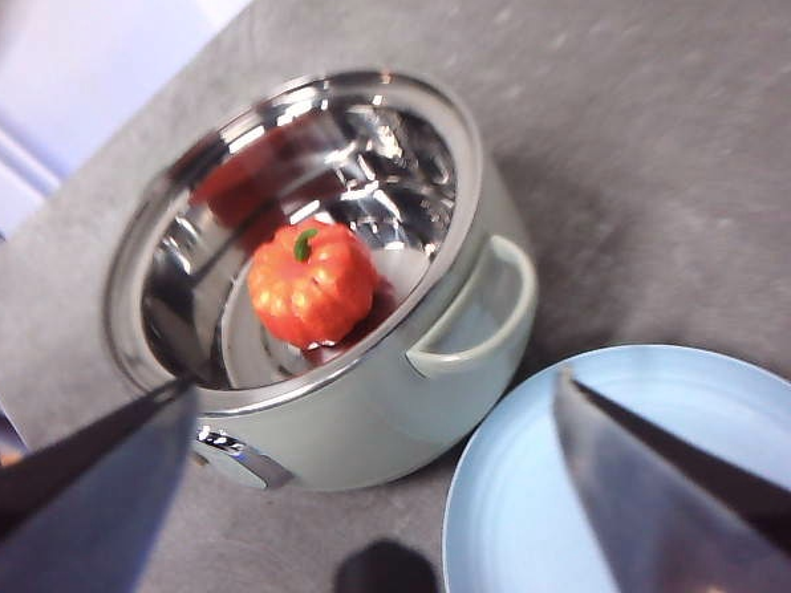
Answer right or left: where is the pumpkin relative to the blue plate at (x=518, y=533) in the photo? Left.
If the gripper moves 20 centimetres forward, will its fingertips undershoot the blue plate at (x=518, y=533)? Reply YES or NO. NO.
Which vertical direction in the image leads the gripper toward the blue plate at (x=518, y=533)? Down.
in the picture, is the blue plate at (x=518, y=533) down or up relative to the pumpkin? Down.
